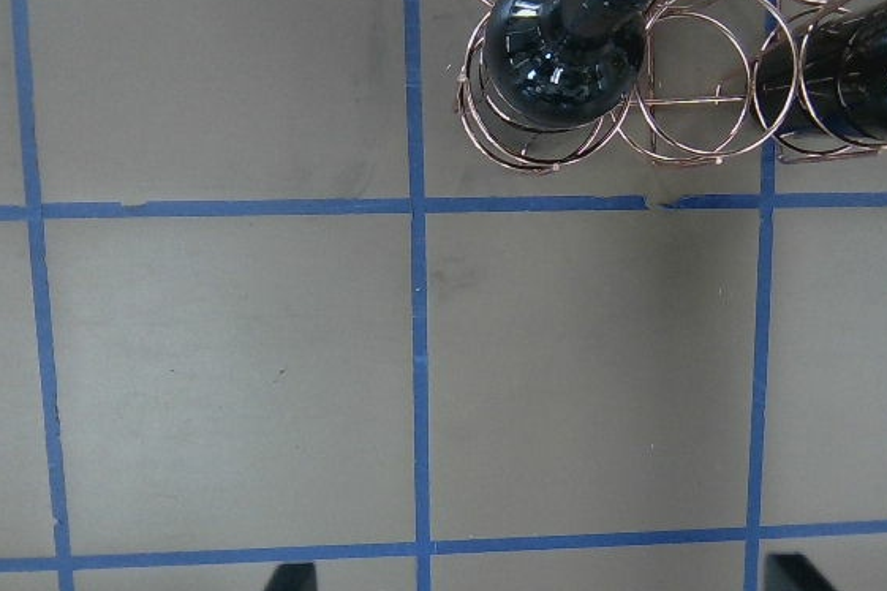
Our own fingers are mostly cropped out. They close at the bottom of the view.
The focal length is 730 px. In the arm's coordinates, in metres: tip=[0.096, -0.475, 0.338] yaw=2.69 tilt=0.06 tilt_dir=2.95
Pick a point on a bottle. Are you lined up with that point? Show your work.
Bottle: at (563, 32)
Spot straight below the gripper: (470, 353)
Gap right in the image ≈ 0.030 m
Gap up in the image ≈ 0.154 m
Image right, in the arm's axes = (cos(yaw), sin(yaw)) = (cos(2.69), sin(2.69)) = (-0.900, 0.436)
Image up, in the arm's axes = (-sin(yaw), cos(yaw)) = (-0.436, -0.900)
Move = gap right × image right + gap up × image up = 0.030 × (-0.900, 0.436) + 0.154 × (-0.436, -0.900) = (-0.094, -0.126) m
New position = tip + move = (0.096, -0.475) + (-0.094, -0.126) = (0.002, -0.601) m
Length of the move = √((-0.094)² + (-0.126)²) = 0.157 m
Lined up (within 0.02 m)? 0.157 ≥ 0.02, so no
